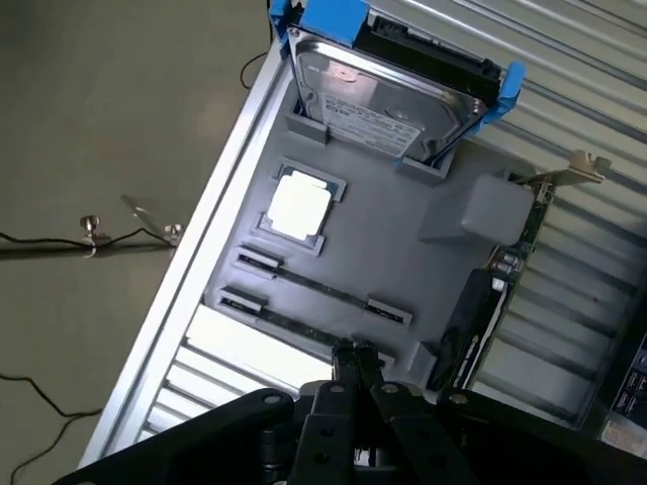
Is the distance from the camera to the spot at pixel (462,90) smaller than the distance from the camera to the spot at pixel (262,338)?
Yes.
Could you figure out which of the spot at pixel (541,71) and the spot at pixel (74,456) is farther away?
The spot at pixel (74,456).
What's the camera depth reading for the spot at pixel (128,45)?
1.213 m.
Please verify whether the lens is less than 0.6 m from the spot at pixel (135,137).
No.
